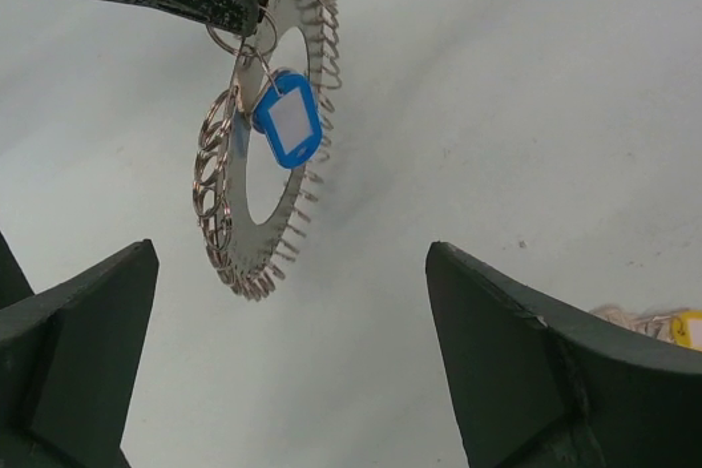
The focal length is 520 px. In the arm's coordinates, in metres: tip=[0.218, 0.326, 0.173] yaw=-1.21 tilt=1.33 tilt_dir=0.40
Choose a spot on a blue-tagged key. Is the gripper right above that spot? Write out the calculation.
Blue-tagged key: pixel (286, 118)
Spot straight below the gripper: (337, 343)
Error right in the image ≈ -0.003 m
Error up in the image ≈ 0.052 m
Image right, in the arm's axes = (cos(yaw), sin(yaw)) = (cos(-1.21), sin(-1.21)) = (0.353, -0.936)
Image up, in the arm's axes = (-sin(yaw), cos(yaw)) = (0.936, 0.353)
Move = error right * image right + error up * image up = -0.003 * (0.353, -0.936) + 0.052 * (0.936, 0.353) = (0.048, 0.021) m
Target = tip + move = (0.218, 0.326) + (0.048, 0.021) = (0.266, 0.347) m
Distance to move = sqrt(0.048^2 + 0.021^2) = 0.052 m
Lined up (within 0.02 m)? 0.052 >= 0.02, so no
